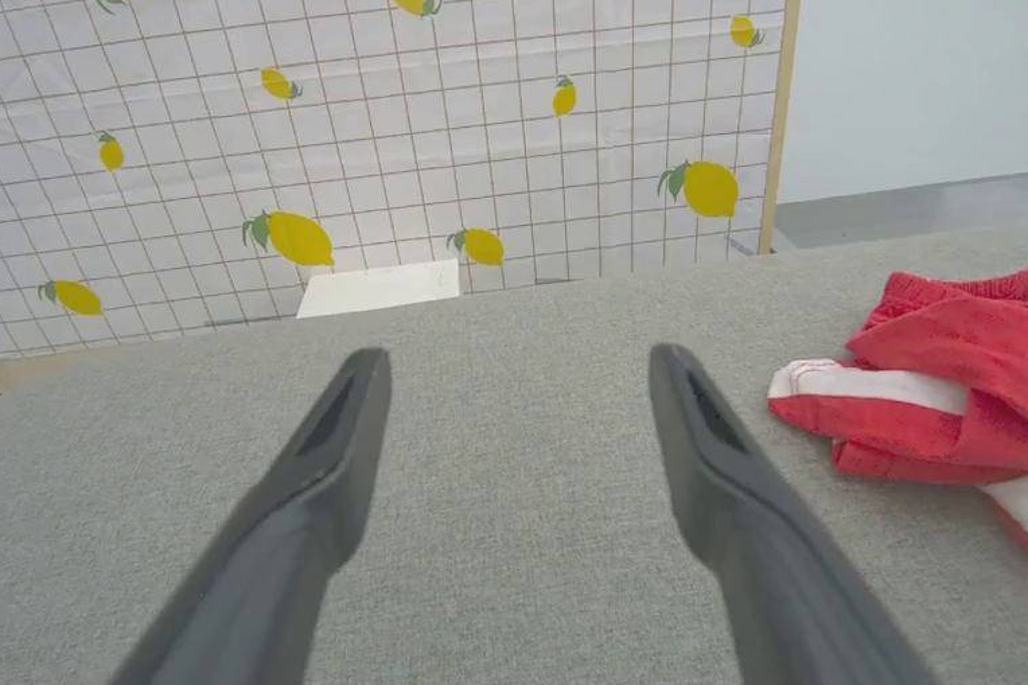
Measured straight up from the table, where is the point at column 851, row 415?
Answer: approx. 25 millimetres
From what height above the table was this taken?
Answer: approx. 217 millimetres
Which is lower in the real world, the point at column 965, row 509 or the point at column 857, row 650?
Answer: the point at column 965, row 509
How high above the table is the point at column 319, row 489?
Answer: approx. 163 millimetres
